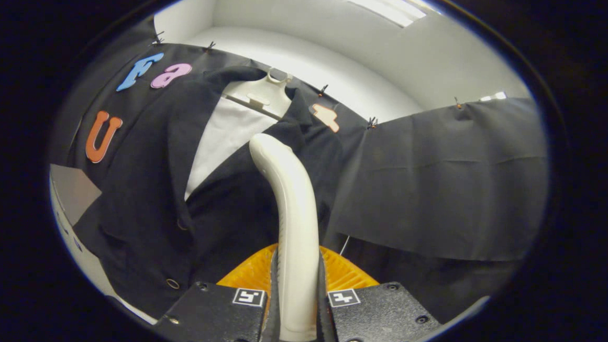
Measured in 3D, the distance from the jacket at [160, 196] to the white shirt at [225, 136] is 134 mm.
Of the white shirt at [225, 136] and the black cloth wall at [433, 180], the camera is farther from the black cloth wall.
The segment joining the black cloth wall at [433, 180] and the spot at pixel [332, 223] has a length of 523 mm.
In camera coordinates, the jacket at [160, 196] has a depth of 149 mm.
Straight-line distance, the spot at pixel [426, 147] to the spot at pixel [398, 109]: 931 mm.
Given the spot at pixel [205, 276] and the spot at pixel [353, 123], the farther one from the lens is the spot at pixel [353, 123].
